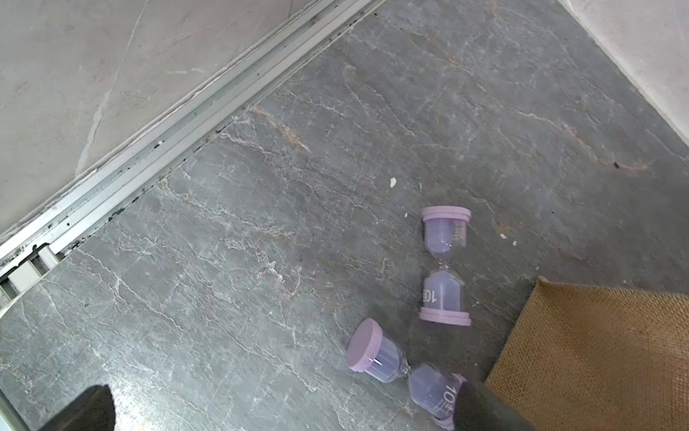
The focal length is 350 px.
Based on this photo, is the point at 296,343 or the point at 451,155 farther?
the point at 451,155

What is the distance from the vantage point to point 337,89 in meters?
0.382

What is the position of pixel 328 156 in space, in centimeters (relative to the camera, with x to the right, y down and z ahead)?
(-1.9, -5.7, 36.5)

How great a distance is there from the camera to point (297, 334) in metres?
0.326

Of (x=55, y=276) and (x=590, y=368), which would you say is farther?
(x=590, y=368)

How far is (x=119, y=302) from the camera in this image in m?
0.284

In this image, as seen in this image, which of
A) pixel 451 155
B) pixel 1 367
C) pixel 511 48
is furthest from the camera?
pixel 511 48

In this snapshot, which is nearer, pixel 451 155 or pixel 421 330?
pixel 421 330

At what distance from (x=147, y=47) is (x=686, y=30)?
0.571 m

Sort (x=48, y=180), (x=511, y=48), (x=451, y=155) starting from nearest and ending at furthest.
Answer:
(x=48, y=180)
(x=451, y=155)
(x=511, y=48)

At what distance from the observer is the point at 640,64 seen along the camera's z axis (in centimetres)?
49.7

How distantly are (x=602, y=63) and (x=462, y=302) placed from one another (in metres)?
0.340

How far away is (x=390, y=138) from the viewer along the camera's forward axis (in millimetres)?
389

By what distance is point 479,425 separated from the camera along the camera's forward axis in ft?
0.310

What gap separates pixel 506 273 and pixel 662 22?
1.085 feet

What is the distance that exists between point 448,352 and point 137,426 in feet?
0.945

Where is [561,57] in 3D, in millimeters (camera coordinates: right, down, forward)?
(254, -179, 473)

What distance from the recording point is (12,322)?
0.256 metres

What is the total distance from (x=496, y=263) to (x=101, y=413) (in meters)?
0.381

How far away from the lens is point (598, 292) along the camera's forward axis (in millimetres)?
338

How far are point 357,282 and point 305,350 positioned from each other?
0.078 m

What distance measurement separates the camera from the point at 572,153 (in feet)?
1.476

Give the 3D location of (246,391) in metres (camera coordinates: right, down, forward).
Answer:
(-0.088, 0.145, 0.305)
